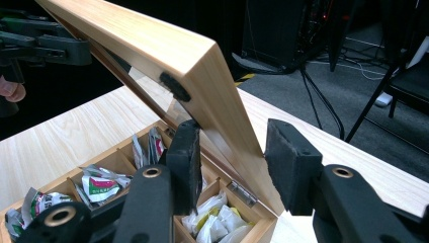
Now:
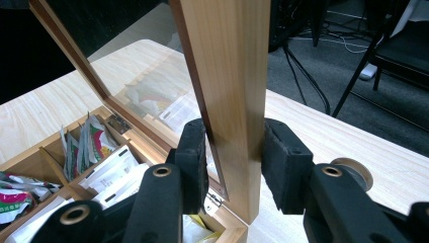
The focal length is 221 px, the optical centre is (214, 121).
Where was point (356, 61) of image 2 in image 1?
[372, 87]
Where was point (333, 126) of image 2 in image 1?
[345, 149]
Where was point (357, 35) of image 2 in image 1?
[374, 63]
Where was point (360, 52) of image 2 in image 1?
[377, 79]
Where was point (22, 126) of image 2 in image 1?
[86, 130]
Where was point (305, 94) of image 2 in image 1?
[320, 117]
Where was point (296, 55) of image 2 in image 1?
[313, 78]
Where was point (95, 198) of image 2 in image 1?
hidden
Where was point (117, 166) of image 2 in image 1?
hidden
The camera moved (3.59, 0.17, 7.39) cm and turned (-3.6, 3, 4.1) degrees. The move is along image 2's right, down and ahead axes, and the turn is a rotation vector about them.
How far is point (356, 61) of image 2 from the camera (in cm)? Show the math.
Same point in image 1: (372, 87)
Lens distortion: small
Corrected for the turn = (372, 87) rotated by (3.6, -3, -4.1) degrees = (354, 63)
Parallax in x = 354 − 356 = -2 px, too small to triangulate
Estimated depth ≈ 154.8 cm
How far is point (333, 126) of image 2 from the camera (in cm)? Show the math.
Same point in image 1: (345, 149)
Lens distortion: small
Corrected for the turn = (345, 149) rotated by (3.6, -3, -4.1) degrees = (330, 126)
Parallax in x = 330 − 333 = -3 px, too small to triangulate
Estimated depth ≈ 33.1 cm
